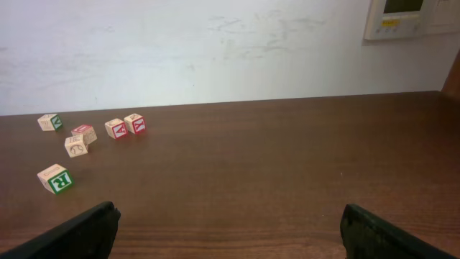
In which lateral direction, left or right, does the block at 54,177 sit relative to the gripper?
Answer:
Left.
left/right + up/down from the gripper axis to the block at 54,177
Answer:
10.3 inches to the left, 5.5 inches down.
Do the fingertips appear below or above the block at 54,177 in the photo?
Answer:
Below.
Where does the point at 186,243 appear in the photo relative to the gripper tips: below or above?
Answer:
Below.
